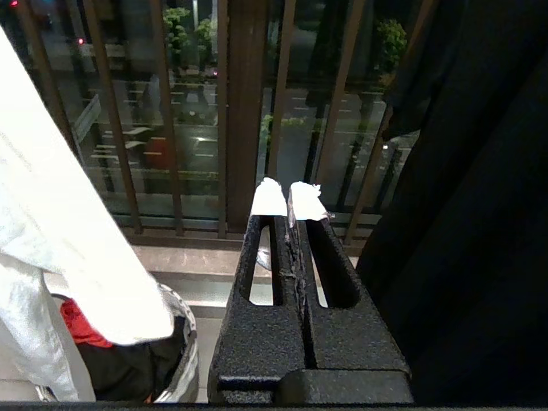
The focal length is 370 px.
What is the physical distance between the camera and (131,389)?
77.0 centimetres

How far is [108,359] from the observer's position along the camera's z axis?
0.785 m

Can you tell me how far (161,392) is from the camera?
77.3 centimetres

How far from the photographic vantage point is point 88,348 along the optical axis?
0.783 meters

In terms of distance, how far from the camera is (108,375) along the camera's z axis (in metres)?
0.776
